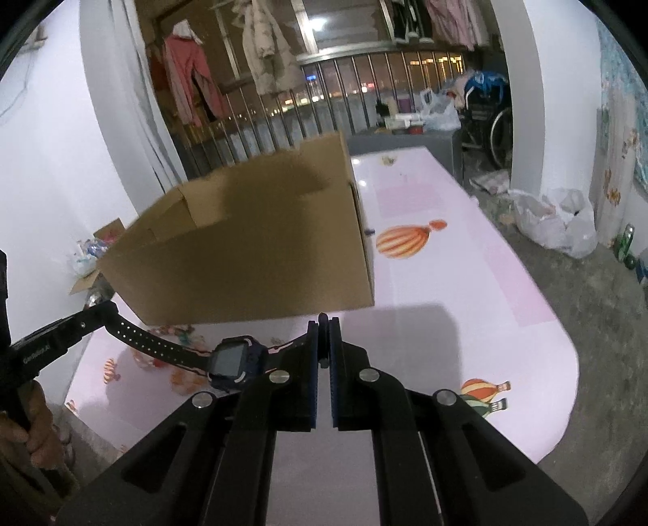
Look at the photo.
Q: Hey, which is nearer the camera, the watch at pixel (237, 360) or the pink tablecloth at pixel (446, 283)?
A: The watch.
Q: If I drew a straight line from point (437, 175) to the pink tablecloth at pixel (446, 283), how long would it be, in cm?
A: 27.1 centimetres.
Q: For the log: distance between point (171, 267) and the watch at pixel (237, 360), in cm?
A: 10.4 centimetres.
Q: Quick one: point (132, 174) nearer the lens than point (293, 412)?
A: No.
